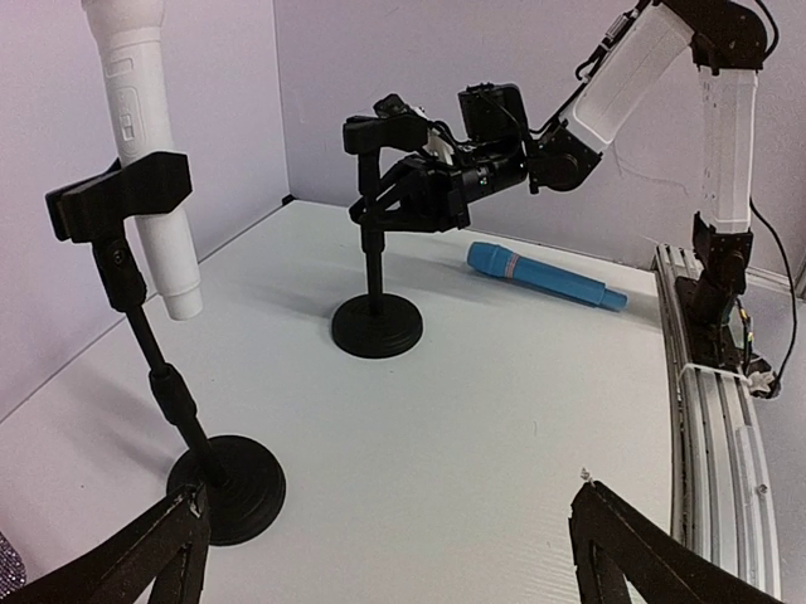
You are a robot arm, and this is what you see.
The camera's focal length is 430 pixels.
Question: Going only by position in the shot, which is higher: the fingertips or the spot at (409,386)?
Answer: the spot at (409,386)

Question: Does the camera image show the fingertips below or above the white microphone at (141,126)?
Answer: below

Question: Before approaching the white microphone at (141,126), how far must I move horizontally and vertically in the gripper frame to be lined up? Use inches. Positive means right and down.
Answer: (-5.2, -3.4)

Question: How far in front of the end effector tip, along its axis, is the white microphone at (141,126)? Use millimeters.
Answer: 148

